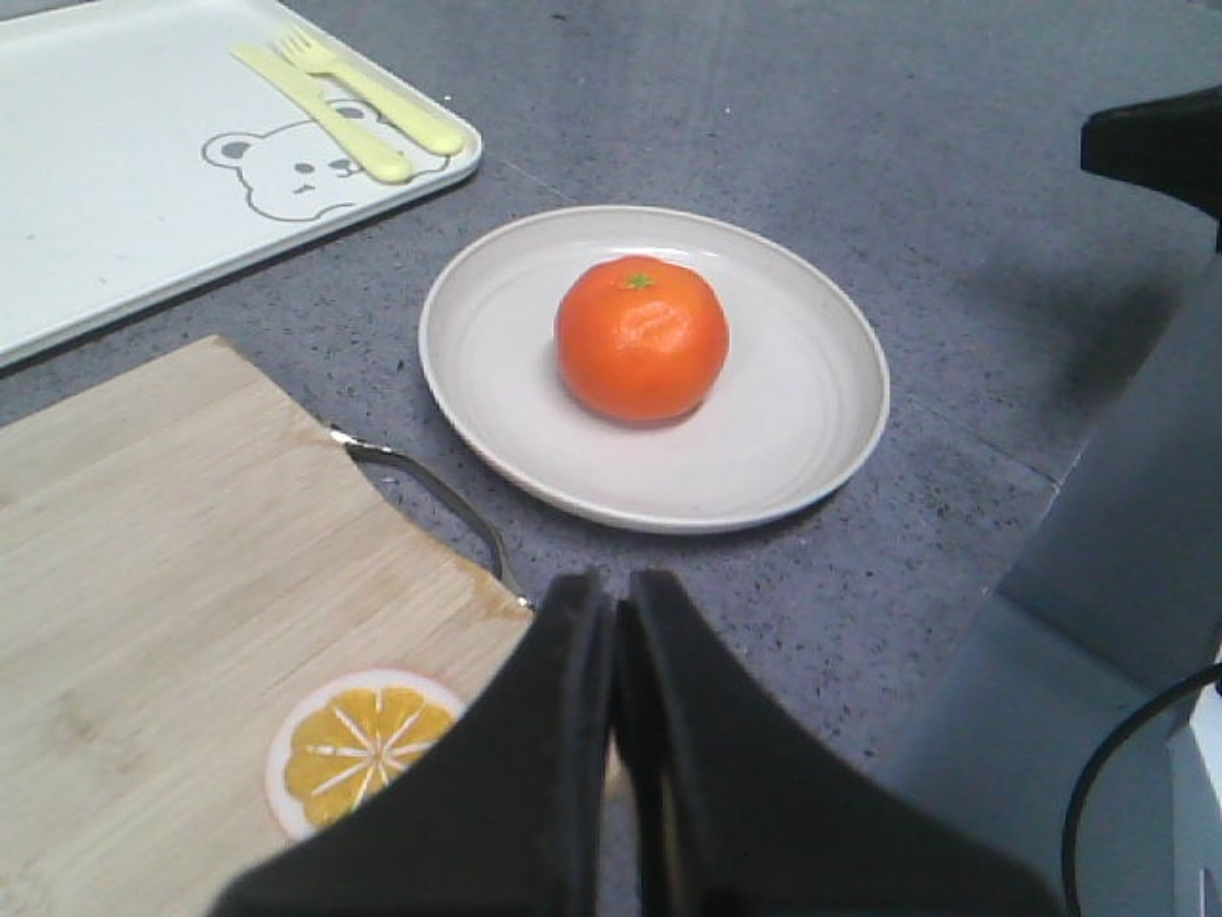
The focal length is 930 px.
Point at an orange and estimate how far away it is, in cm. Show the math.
Location: (642, 329)
Edges: (554, 338), (728, 338)
Apparent size = 728 - 554 = 174 px
True size ≈ 7.0 cm
Depth = focal length * true size / apparent size = 930 * 7.0 / 174 = 37.4 cm
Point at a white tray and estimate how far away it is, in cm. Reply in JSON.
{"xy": [149, 157], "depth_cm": 48.0}
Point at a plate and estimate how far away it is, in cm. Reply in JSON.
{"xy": [791, 419], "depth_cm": 40.6}
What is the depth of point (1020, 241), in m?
0.532
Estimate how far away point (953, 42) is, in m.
0.722
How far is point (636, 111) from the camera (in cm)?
58.8
